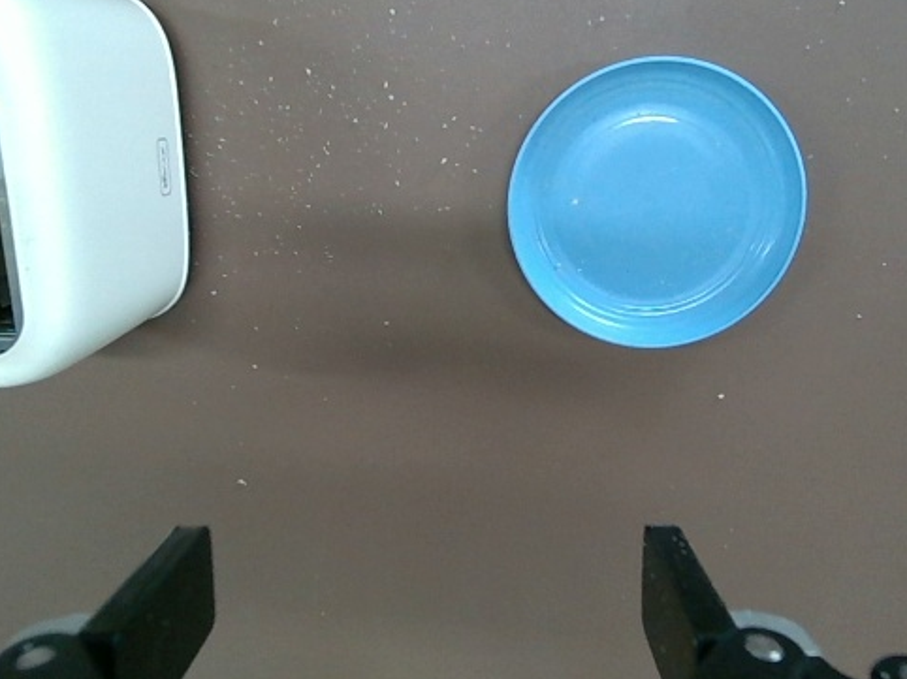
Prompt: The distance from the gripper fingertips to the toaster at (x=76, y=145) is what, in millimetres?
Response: ~318 mm

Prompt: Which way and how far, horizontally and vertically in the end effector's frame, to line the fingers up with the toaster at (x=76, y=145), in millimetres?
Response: left: 200 mm / up: 106 mm

